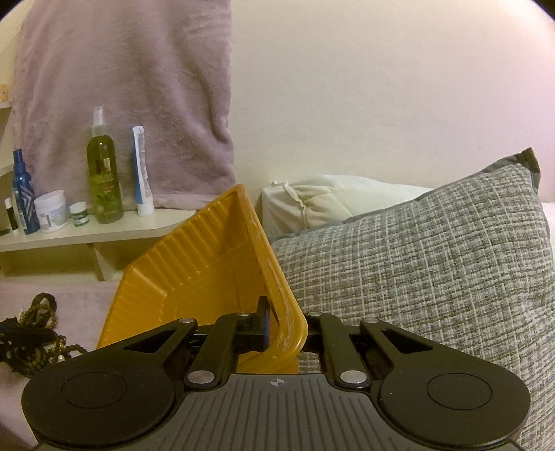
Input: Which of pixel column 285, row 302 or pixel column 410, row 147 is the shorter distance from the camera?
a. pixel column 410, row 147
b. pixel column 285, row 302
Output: b
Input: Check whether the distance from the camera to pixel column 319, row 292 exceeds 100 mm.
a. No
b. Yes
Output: b
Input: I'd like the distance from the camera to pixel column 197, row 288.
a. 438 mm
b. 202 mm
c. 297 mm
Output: c
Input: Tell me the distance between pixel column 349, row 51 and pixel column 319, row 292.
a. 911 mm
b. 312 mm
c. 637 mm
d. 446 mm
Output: d
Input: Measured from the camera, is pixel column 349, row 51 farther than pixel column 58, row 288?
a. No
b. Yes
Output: b
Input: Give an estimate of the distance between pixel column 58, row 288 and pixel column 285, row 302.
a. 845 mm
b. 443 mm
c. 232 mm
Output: b
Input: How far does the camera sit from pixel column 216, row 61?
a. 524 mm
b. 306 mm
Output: b
